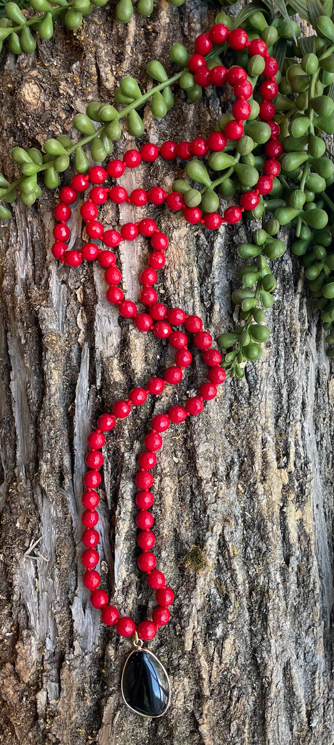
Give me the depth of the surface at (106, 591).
Approx. 29.3 cm

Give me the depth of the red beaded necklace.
Approx. 29.3 cm

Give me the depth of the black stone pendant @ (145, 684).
Approx. 27.8 cm

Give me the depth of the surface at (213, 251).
Approx. 30.1 cm

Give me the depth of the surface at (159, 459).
Approx. 29.6 cm

